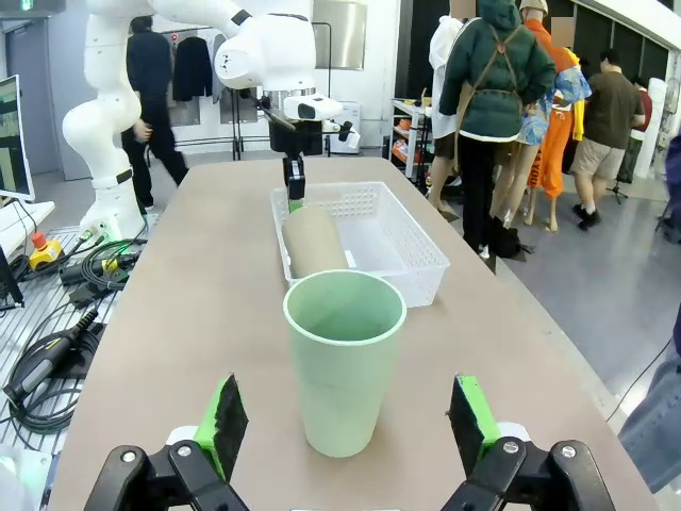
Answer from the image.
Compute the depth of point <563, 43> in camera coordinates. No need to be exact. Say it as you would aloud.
two hundred sixteen centimetres
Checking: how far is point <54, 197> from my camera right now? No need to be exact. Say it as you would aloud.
three hundred one centimetres
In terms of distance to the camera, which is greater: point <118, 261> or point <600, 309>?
point <600, 309>
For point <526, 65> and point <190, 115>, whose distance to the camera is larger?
point <190, 115>
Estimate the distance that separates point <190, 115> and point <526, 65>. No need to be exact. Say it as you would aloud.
three hundred twenty-two centimetres
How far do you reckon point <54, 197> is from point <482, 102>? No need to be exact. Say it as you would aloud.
three hundred seventy-eight centimetres
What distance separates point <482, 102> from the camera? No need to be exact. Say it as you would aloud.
one hundred seventy-four centimetres
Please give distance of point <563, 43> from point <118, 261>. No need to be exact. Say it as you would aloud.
three hundred centimetres
